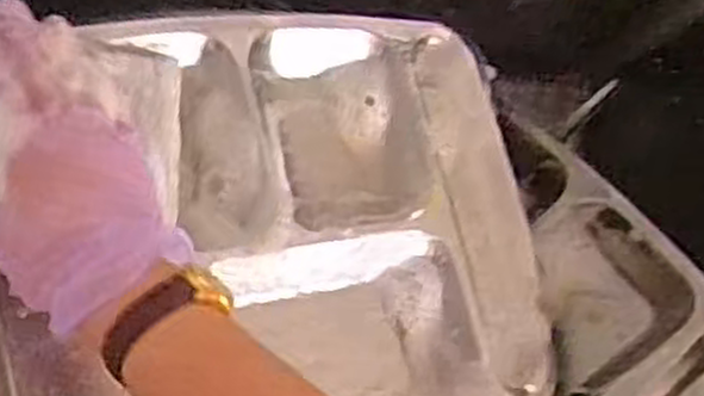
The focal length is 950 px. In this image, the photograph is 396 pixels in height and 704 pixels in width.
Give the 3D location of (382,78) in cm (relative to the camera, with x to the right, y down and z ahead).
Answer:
(1.6, -6.9, 57.0)

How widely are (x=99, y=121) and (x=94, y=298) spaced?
0.303 feet

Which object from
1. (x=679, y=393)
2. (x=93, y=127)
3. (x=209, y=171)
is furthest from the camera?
(x=679, y=393)

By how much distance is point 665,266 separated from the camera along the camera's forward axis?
56.5 centimetres

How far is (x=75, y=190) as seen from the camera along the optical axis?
1.287 feet

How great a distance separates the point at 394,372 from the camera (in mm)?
532

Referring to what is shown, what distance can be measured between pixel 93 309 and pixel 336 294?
0.599 feet

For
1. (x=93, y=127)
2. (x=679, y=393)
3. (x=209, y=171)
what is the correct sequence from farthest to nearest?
1. (x=679, y=393)
2. (x=209, y=171)
3. (x=93, y=127)

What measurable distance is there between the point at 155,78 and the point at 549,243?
27.1 cm

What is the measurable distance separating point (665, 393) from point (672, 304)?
49 millimetres

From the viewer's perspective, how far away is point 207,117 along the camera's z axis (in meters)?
0.509

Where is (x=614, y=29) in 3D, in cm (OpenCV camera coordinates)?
(17.3, -11.3, 69.3)

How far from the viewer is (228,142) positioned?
0.506 meters

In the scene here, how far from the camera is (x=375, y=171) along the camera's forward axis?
1.825 ft

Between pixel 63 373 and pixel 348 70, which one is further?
pixel 348 70

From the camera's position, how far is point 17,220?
0.384 metres

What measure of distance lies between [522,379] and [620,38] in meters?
0.265

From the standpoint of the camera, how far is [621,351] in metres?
0.566

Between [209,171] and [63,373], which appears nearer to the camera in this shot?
[63,373]

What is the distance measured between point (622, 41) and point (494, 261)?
8.32 inches

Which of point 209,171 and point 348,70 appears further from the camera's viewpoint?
point 348,70

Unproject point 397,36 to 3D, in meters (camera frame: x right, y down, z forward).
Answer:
(0.024, -0.095, 0.581)

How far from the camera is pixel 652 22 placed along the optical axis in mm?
665
